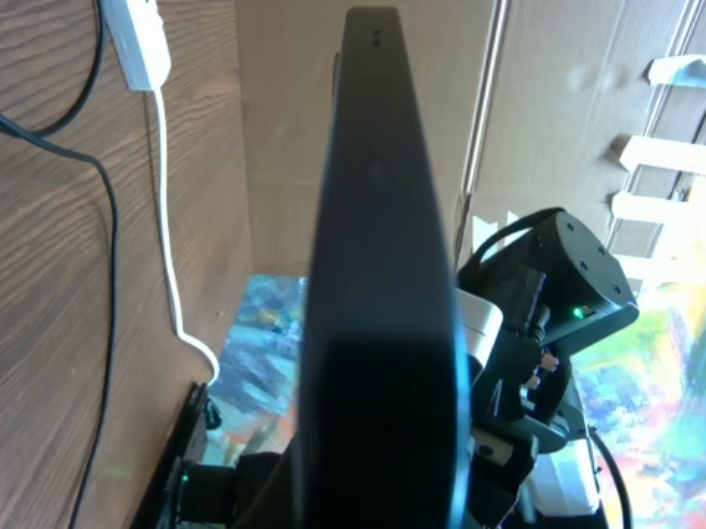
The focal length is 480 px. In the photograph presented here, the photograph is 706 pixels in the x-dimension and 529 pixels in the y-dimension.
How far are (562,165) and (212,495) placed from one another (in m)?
0.817

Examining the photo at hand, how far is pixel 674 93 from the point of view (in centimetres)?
85.3

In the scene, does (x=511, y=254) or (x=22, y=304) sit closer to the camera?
(x=511, y=254)

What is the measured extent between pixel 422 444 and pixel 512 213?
3.224ft

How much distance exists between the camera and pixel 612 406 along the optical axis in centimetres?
127.1

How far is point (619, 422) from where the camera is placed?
1.299 m

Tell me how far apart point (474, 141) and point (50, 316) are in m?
0.761

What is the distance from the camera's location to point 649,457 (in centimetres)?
136.5

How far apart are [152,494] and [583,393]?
106.8cm

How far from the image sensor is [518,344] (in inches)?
6.62

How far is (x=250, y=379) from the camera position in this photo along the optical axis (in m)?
1.203

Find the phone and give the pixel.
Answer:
(380,250)

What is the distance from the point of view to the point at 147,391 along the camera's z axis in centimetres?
52.3

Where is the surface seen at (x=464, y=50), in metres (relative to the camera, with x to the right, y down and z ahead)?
(0.188, -0.364, 0.818)

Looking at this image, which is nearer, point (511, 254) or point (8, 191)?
point (511, 254)

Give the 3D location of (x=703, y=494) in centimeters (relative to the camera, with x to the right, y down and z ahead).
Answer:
(103.6, 68.1, 143.1)

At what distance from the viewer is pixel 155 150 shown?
509 mm

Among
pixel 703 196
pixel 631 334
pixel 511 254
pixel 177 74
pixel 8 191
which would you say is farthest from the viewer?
pixel 631 334
